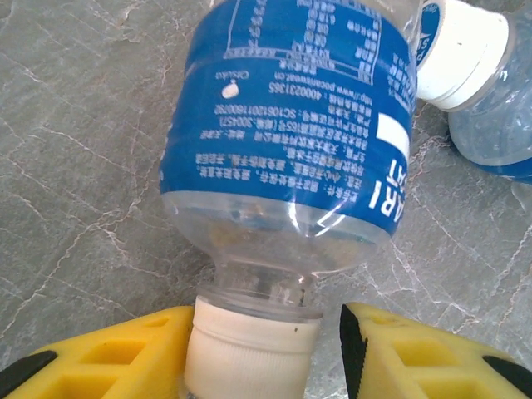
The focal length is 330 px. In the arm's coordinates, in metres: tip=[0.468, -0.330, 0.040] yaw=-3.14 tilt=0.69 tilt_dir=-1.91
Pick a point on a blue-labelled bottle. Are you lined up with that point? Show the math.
Blue-labelled bottle: at (291, 125)
Where the gripper would land if lowered straight down: (266, 321)
Offset right in the picture ≈ -0.006 m, ignoring height (the point only appears right of the landing spot because of the viewpoint)
Offset up in the picture ≈ 0.041 m
Picture right, in the arm's axes = (cos(yaw), sin(yaw)) = (cos(-3.14), sin(-3.14)) = (-1.000, -0.002)
Picture up, in the arm's axes = (-sin(yaw), cos(yaw)) = (0.002, -1.000)
Move = offset right · picture right + offset up · picture up = -0.006 · (-1.000, -0.002) + 0.041 · (0.002, -1.000) = (0.006, -0.041) m
Target = tip + move = (0.468, -0.330) + (0.006, -0.041) = (0.474, -0.371) m
Distance to move = √(0.006² + (-0.041)²) = 0.041 m
Lined up (within 0.02 m)? 0.041 ≥ 0.02, so no
